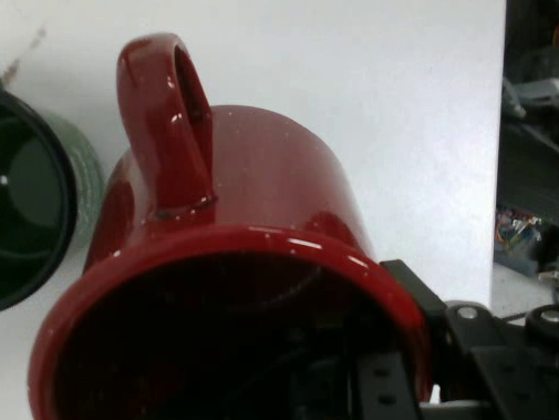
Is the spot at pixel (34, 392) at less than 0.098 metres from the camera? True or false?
false

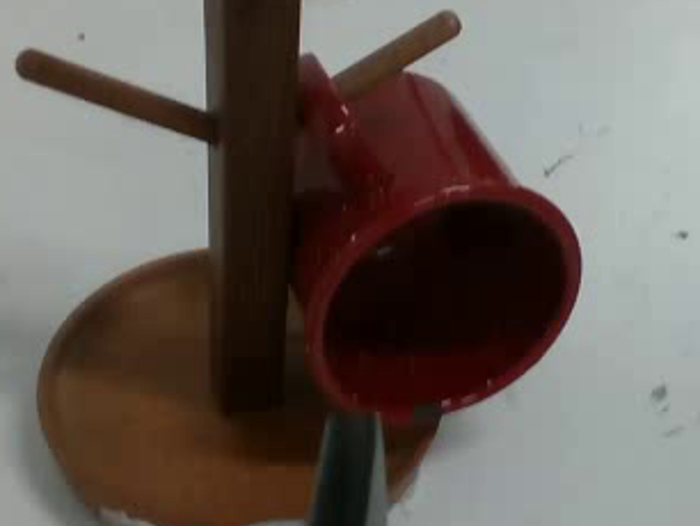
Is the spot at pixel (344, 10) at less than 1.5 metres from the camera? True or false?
true

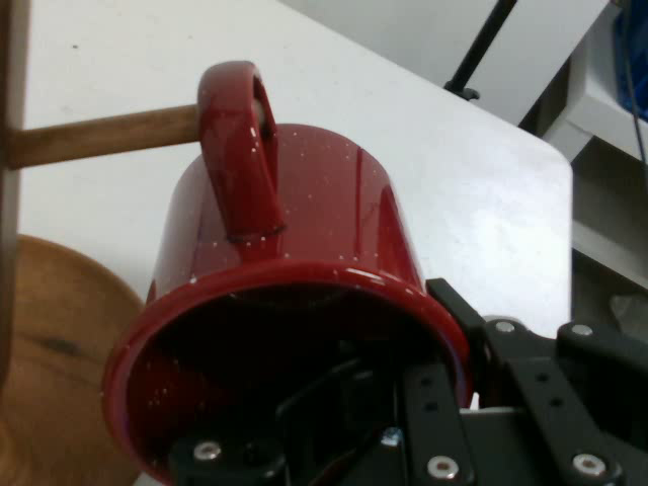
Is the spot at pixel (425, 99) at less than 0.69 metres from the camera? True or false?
true

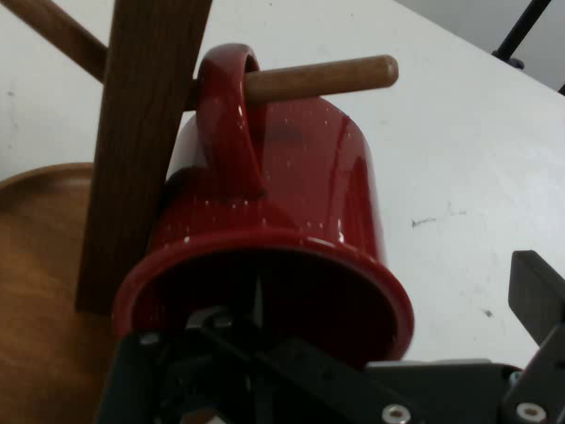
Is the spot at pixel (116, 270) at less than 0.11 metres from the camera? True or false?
false

